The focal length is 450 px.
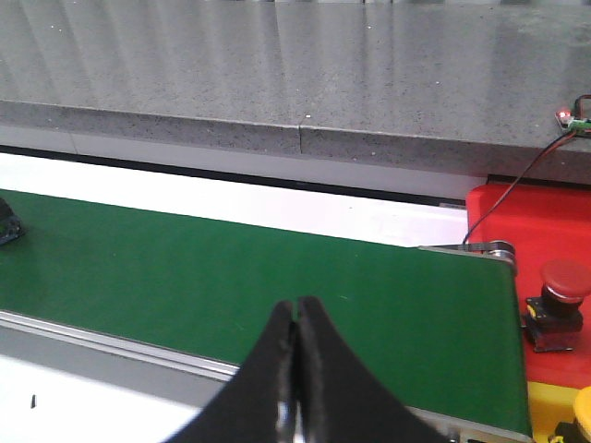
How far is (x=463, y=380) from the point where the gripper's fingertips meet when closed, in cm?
21.9

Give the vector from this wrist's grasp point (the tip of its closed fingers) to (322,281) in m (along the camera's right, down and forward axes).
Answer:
(0.022, 0.025, 0.255)

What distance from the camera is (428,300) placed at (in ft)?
1.141

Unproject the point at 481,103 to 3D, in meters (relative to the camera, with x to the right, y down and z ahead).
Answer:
(0.231, -0.131, 0.560)

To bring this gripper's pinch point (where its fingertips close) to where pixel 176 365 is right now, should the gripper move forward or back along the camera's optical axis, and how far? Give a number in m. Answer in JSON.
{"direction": "forward", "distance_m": 0.213}

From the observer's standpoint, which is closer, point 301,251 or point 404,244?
point 301,251

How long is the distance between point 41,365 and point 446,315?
1.146 ft

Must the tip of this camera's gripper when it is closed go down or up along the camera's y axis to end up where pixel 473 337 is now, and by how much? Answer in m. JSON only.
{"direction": "down", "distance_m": 0.056}

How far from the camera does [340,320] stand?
0.338m

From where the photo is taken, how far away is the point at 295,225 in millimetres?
545

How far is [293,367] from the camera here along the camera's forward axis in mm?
84

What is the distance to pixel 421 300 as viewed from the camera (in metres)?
0.348

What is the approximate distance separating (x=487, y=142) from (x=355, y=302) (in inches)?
9.88

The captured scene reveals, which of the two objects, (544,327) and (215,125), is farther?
(215,125)

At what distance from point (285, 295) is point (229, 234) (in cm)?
9.6

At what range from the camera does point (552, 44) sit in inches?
28.58

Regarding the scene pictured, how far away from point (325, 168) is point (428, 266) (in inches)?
9.37

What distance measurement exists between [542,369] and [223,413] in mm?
380

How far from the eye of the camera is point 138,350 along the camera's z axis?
335mm

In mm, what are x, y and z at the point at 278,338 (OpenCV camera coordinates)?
(-3, 25, 91)

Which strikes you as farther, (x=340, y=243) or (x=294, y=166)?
(x=294, y=166)

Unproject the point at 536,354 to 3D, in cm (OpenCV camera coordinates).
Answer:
(20.2, 11.9, 38.0)

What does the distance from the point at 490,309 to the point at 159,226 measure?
30.2cm

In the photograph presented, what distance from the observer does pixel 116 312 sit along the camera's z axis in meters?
0.357

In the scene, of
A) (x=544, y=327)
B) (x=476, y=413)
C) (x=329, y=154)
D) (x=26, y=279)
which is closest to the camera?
(x=476, y=413)

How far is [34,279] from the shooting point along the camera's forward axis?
395 mm

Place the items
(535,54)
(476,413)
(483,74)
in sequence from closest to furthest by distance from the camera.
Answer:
(476,413)
(483,74)
(535,54)
